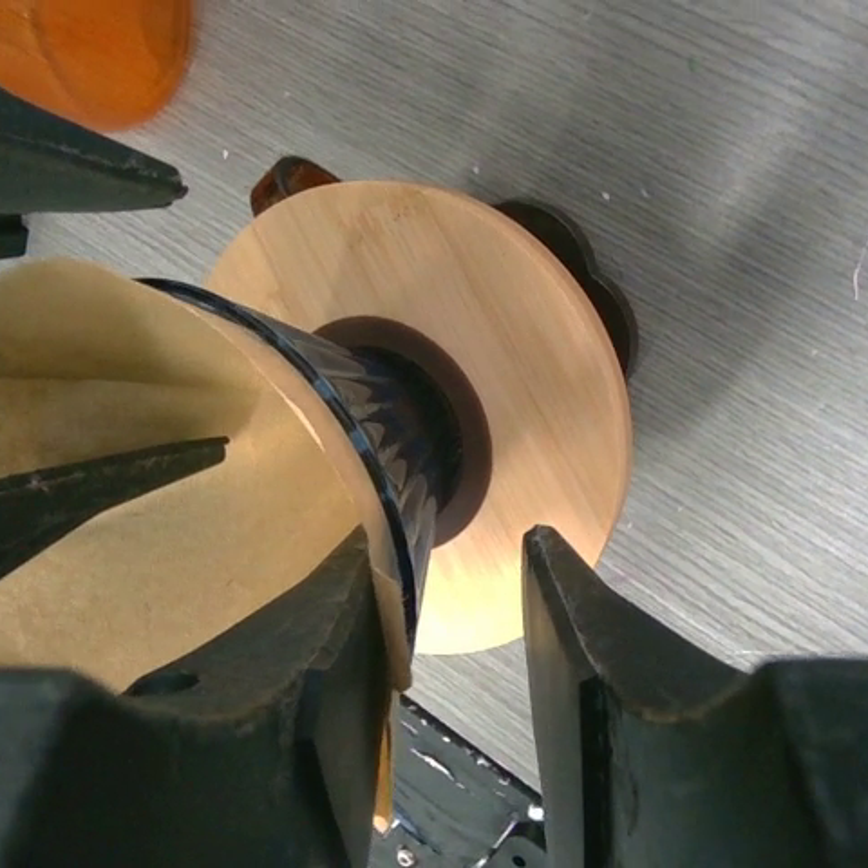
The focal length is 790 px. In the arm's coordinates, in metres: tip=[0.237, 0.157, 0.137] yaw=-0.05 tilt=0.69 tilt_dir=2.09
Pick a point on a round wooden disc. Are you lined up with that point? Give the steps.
Round wooden disc: at (373, 248)
Where the gripper would land if lowered vertically: (518, 483)
Error right in the image ≈ -0.035 m
Error up in the image ≈ 0.051 m
Image right, in the arm's axes = (cos(yaw), sin(yaw)) = (cos(-0.05), sin(-0.05)) = (0.999, -0.050)
Image up, in the arm's axes = (-sin(yaw), cos(yaw)) = (0.050, 0.999)
Move = error right × image right + error up × image up = -0.035 × (0.999, -0.050) + 0.051 × (0.050, 0.999) = (-0.032, 0.053) m
Goal = tip + move = (0.237, 0.157) + (-0.032, 0.053) = (0.205, 0.210) m
Distance to move = √((-0.032)² + 0.053²) = 0.062 m
Lined up (within 0.02 m)? 0.062 ≥ 0.02, so no
